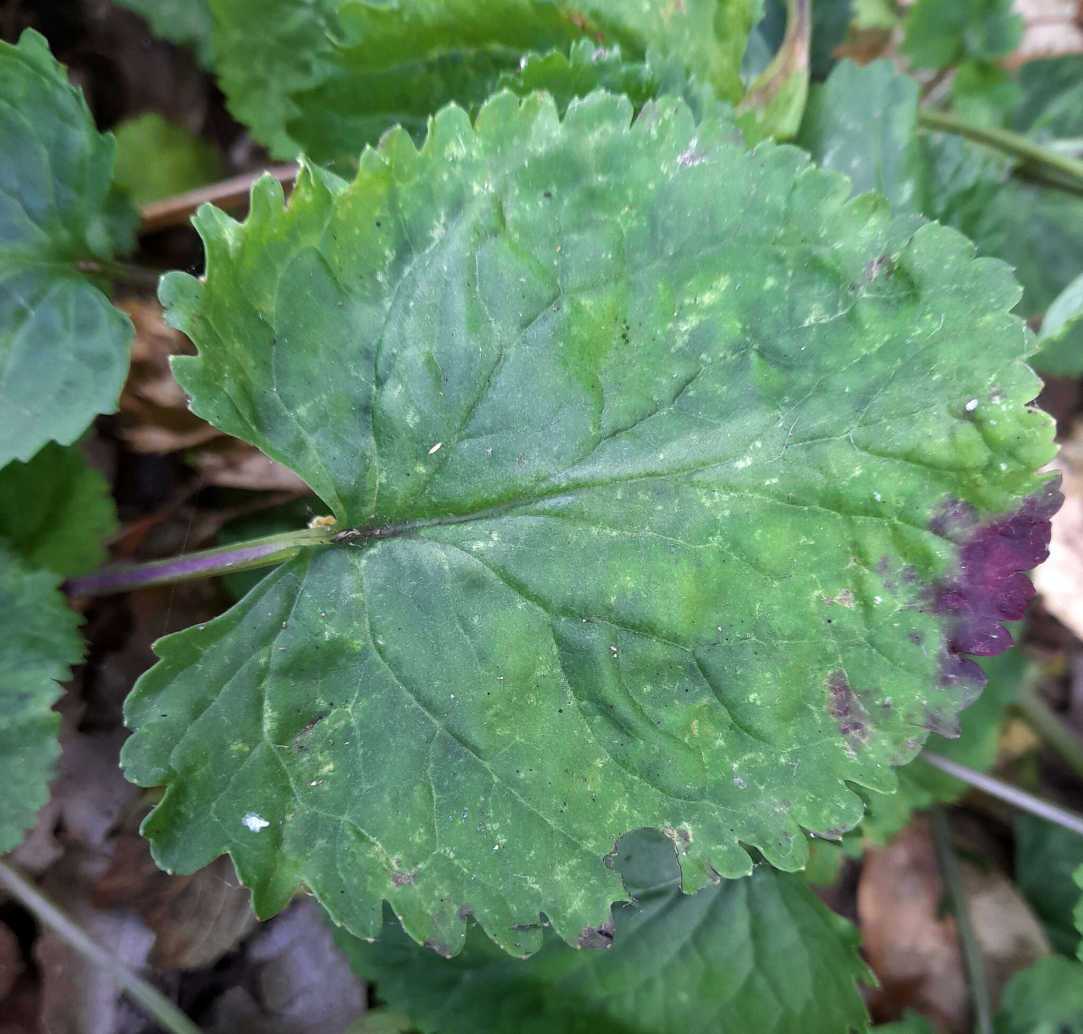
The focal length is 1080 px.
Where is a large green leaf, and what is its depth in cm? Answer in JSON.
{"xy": [586, 515], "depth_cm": 10.8}
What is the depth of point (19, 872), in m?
0.14
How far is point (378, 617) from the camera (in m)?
0.11
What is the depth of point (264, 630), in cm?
11.0
